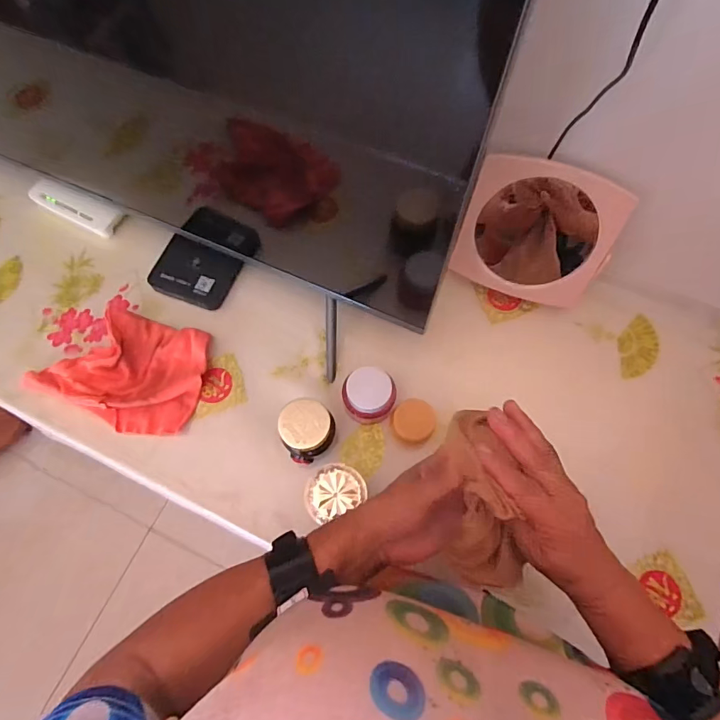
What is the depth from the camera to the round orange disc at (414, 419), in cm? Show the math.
Edges: (414, 398), (414, 445)
Physical size across the line of sight ~ 5.8 cm
Size in the image = 445 - 398 = 47 px
Focal length ~ 440 px
Depth = focal length * physical size / size in the image = 440 * 5.8 / 47 = 54.3 cm
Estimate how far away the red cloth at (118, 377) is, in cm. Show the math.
Edges: (28, 372), (187, 424)
Physical size across the line of sight ~ 21.6 cm
Size in the image = sqrt((187 - 28)**2 + (424 - 372)**2) = 167 px
Depth = focal length * physical size / size in the image = 440 * 21.6 / 167 = 56.9 cm
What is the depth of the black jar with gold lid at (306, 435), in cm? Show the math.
Edges: (305, 398), (305, 464)
Physical size across the line of sight ~ 7.7 cm
Size in the image = 464 - 398 = 66 px
Depth = focal length * physical size / size in the image = 440 * 7.7 / 66 = 51.3 cm
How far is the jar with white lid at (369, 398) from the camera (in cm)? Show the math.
Edges: (369, 366), (369, 423)
Physical size across the line of sight ~ 7.1 cm
Size in the image = 423 - 366 = 57 px
Depth = focal length * physical size / size in the image = 440 * 7.1 / 57 = 54.8 cm
